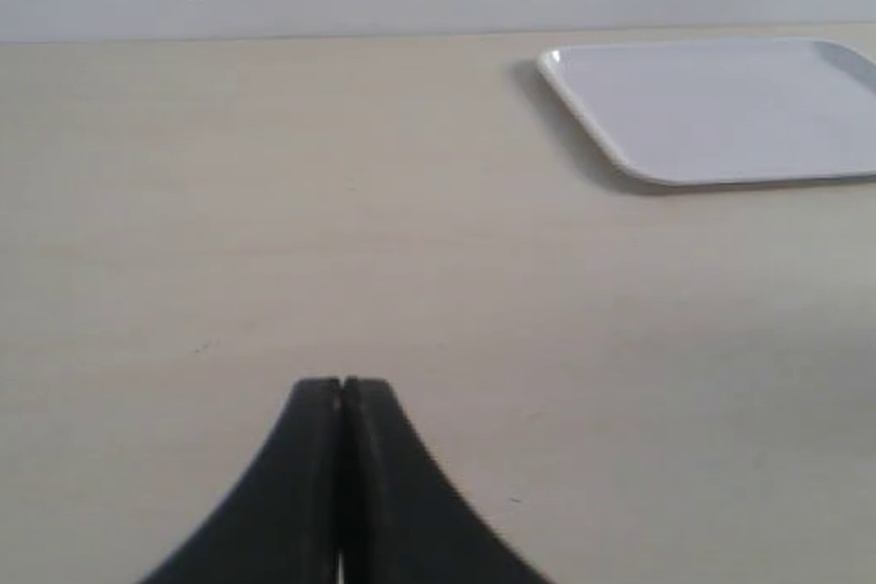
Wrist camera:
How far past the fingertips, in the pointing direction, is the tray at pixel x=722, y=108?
about 0.371 meters
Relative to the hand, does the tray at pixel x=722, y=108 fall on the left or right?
right
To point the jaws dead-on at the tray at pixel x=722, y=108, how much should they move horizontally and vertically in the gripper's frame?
right 0.218 meters and down 0.035 meters
